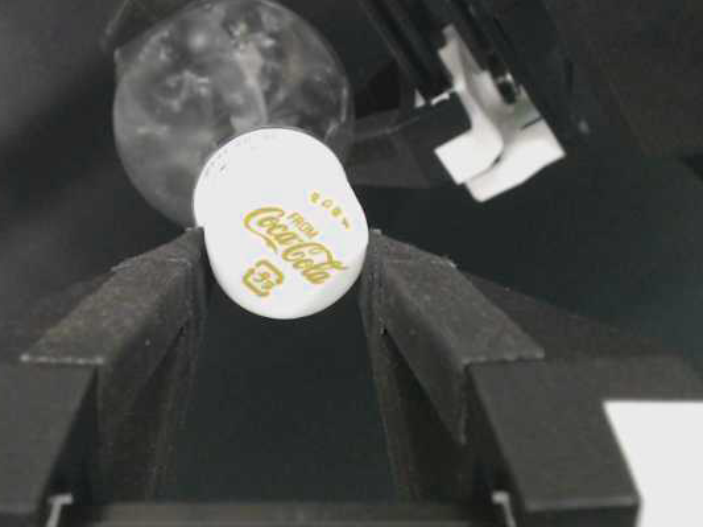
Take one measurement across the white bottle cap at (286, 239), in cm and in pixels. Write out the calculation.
True span ≈ 4.1 cm
Endpoints: (252, 131), (311, 314)
Apparent span = √((311 - 252)² + (314 - 131)²) = 192 px
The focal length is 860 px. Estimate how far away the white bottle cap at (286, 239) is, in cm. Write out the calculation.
Distance = focal length · true span / apparent span = 860 · 4.1 / 192 = 18.4 cm
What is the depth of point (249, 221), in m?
0.174
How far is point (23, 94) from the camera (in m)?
0.345
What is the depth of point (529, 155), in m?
0.281
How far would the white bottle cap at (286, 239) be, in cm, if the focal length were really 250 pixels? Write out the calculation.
Distance = focal length · true span / apparent span = 250 · 4.1 / 192 = 5.3 cm
